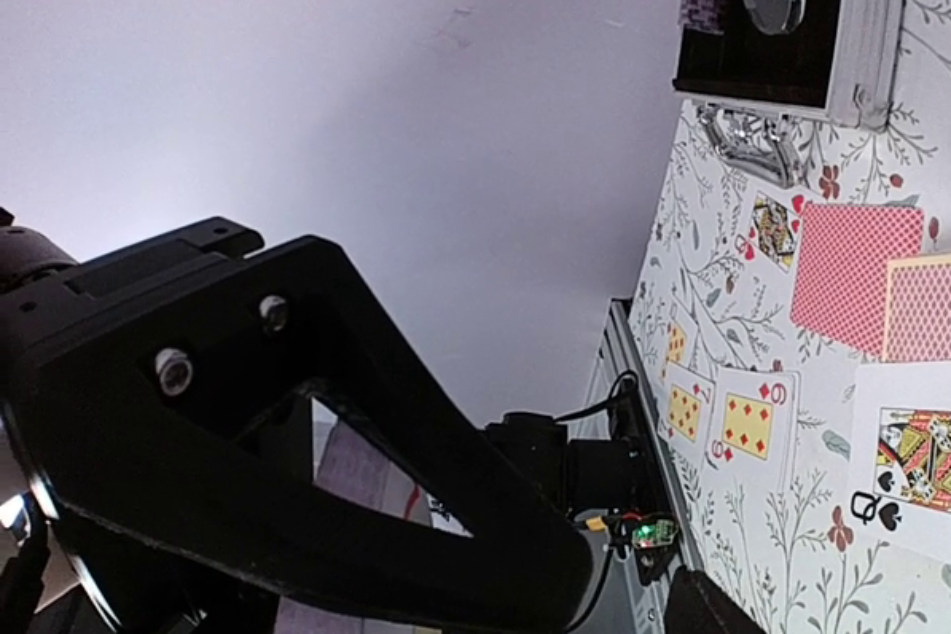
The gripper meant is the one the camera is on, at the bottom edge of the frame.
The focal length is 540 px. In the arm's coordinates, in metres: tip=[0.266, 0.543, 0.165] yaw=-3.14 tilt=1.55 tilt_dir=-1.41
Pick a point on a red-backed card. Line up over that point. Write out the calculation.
Red-backed card: pixel (851, 241)
Where the gripper would land: (519, 603)
Error right in the picture ≈ 0.026 m
Error up in the picture ≈ 0.148 m
Picture right, in the arm's axes = (cos(yaw), sin(yaw)) = (cos(-3.14), sin(-3.14)) = (-1.000, -0.002)
Picture up, in the arm's axes = (-sin(yaw), cos(yaw)) = (0.002, -1.000)
Move = error right * picture right + error up * picture up = 0.026 * (-1.000, -0.002) + 0.148 * (0.002, -1.000) = (-0.026, -0.148) m
Target = tip + move = (0.266, 0.543) + (-0.026, -0.148) = (0.240, 0.395) m
Length of the move = sqrt((-0.026)^2 + (-0.148)^2) = 0.150 m
Lined up before the move (within 0.02 m)? 0.150 >= 0.02, so no
